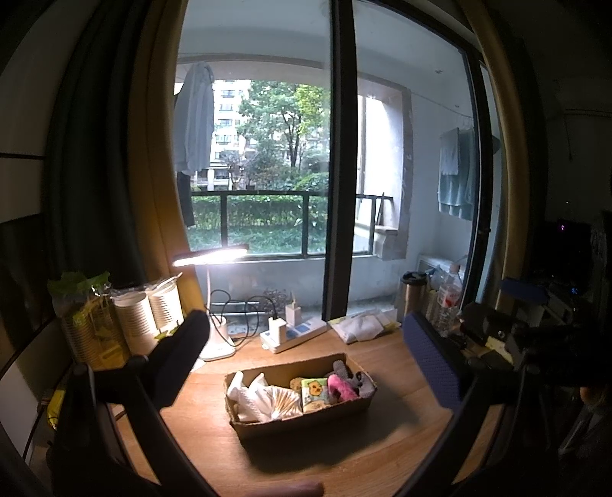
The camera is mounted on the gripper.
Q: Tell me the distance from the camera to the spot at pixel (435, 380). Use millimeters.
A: From where the picture was taken, the spot at pixel (435, 380) is about 76 mm away.
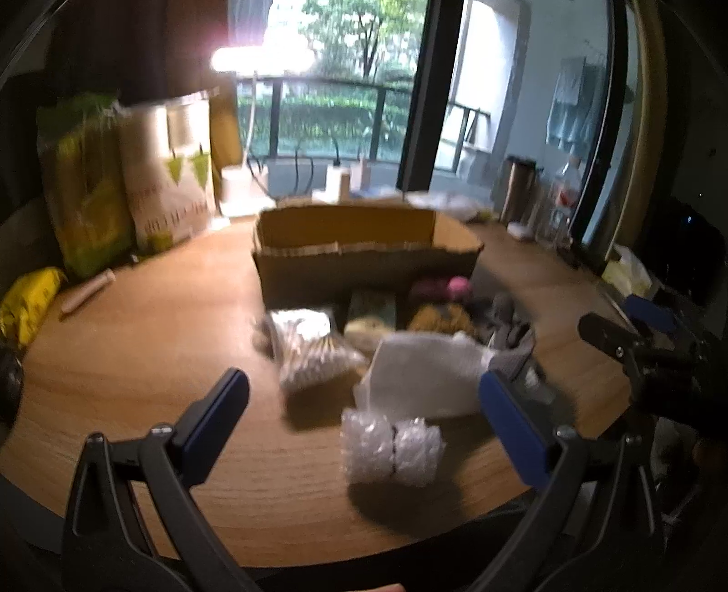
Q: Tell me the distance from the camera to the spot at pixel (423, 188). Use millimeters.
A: From where the picture was taken, the spot at pixel (423, 188) is about 689 mm away.
